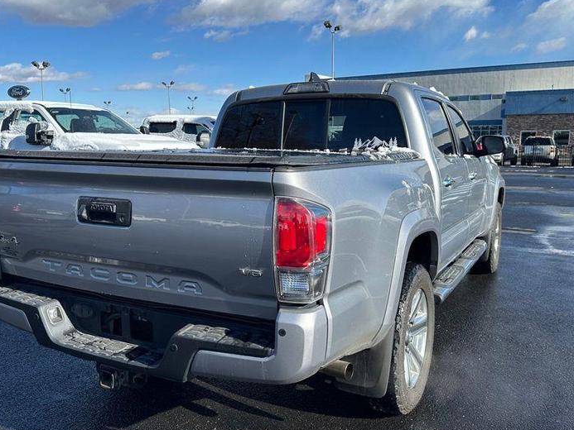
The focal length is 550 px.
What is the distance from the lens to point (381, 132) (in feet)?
13.4

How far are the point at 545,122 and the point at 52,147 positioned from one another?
45373mm

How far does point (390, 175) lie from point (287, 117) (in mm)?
1619

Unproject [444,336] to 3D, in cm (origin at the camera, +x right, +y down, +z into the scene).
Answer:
(131, 102, 456)

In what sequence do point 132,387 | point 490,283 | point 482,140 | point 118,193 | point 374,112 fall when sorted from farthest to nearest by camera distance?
1. point 490,283
2. point 482,140
3. point 374,112
4. point 132,387
5. point 118,193

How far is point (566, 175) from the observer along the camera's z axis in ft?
75.7

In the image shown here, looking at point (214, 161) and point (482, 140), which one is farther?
point (482, 140)

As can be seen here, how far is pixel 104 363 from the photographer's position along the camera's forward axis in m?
2.65

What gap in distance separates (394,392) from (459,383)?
0.92 metres

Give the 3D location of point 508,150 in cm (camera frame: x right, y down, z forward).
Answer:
(222, -65, 551)

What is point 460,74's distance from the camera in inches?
2270

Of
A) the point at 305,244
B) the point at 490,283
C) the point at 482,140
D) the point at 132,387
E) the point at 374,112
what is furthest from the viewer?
the point at 490,283

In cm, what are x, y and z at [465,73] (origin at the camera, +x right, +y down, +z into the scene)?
(1864, -1487, 5752)

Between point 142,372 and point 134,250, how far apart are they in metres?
0.57

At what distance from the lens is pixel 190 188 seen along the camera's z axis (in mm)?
2445

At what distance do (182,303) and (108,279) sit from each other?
1.51 feet

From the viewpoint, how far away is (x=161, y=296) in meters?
2.59

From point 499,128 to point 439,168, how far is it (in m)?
52.8

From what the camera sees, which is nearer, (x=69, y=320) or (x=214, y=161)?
(x=214, y=161)

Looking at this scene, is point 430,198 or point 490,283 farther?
point 490,283

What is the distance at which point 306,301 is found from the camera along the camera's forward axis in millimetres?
2253

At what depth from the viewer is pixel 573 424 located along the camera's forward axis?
3145 mm

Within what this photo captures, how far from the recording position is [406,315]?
10.00 feet
